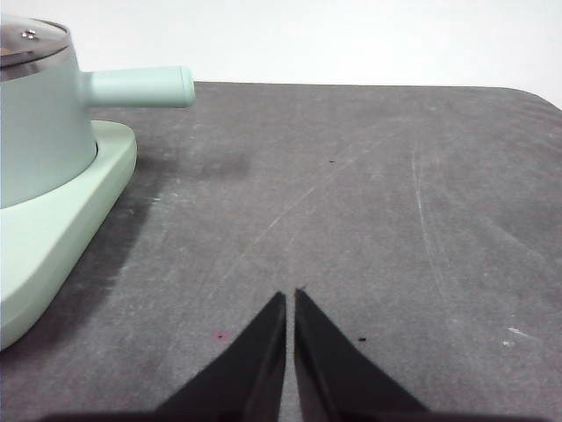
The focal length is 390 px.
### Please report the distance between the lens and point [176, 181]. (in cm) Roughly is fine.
~40 cm

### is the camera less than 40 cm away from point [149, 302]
Yes

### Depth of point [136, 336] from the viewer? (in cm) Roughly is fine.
~25 cm

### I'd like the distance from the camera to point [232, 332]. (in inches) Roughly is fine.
~10 in

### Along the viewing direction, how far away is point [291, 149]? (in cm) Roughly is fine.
~47 cm

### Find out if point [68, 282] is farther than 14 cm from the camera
Yes

